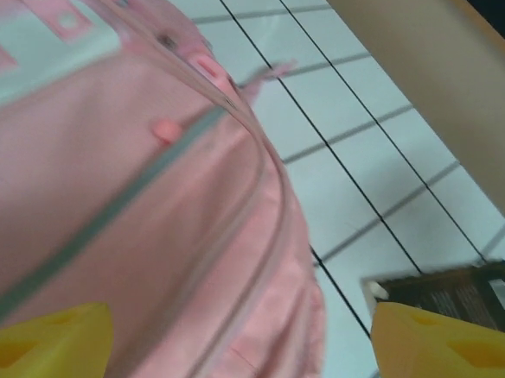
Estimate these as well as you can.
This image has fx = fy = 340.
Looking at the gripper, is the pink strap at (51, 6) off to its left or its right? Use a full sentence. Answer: The pink strap at (51, 6) lies to the gripper's left.
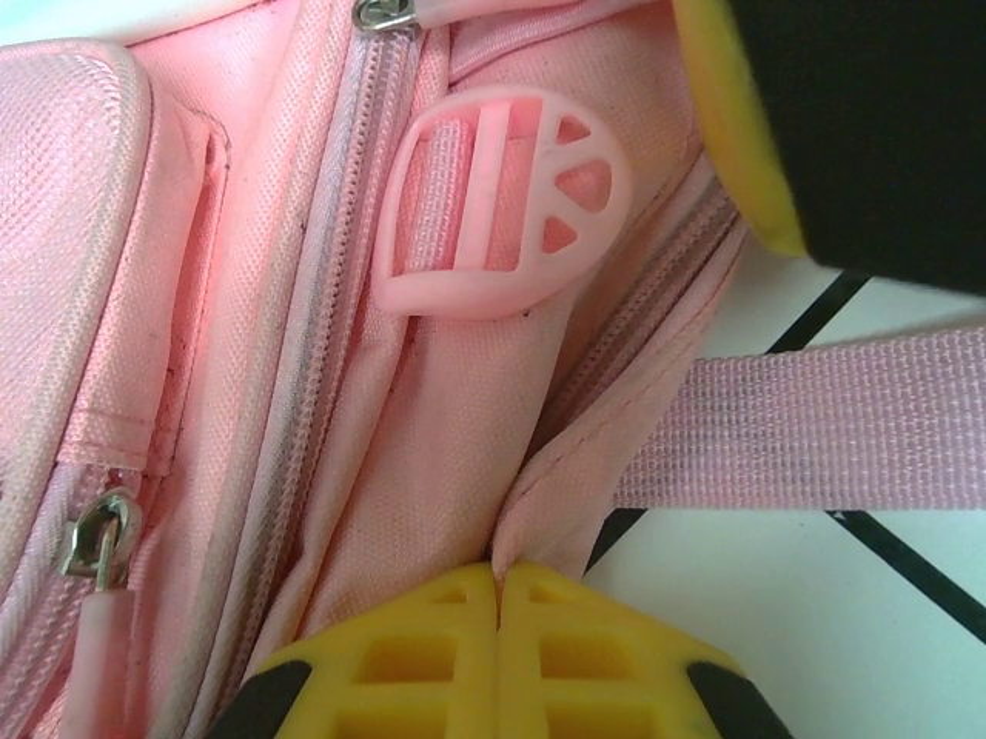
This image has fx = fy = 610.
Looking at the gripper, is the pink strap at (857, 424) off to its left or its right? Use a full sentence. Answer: The pink strap at (857, 424) lies to the gripper's right.
